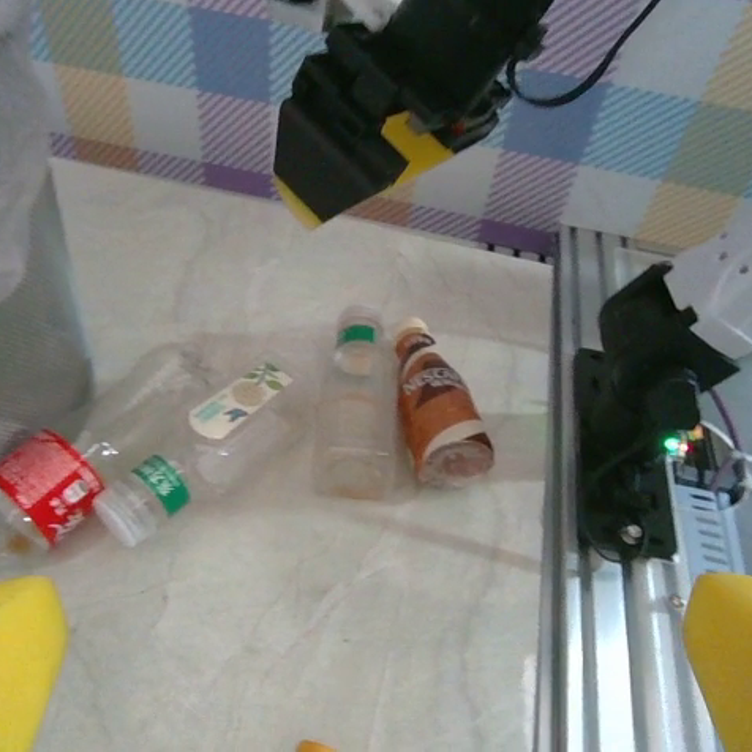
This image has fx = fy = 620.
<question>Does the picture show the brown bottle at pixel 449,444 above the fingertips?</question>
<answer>yes</answer>
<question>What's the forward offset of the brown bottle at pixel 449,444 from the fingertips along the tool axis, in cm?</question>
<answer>28.9 centimetres</answer>
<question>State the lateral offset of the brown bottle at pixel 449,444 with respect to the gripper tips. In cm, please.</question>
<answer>5.5 centimetres to the right</answer>
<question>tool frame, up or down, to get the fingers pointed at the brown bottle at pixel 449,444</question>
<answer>down</answer>
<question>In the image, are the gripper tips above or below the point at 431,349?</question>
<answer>below</answer>
